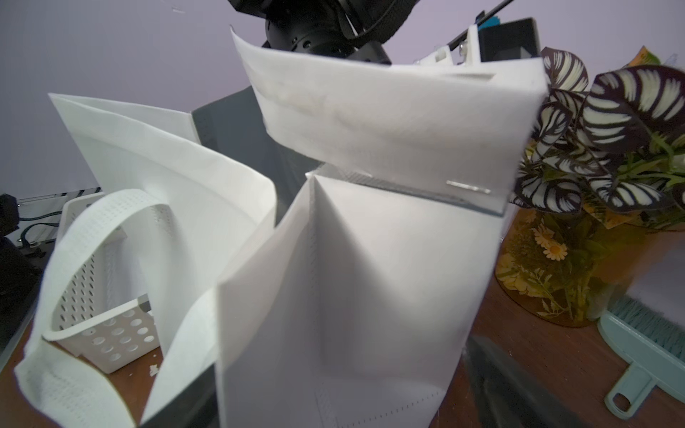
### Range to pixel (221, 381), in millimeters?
63 mm

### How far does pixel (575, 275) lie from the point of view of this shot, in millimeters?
295 mm

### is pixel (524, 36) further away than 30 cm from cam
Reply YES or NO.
NO

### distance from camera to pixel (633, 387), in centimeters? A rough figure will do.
27 cm

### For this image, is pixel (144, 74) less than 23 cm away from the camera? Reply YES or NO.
NO

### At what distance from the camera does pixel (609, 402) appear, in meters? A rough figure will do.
0.26 m

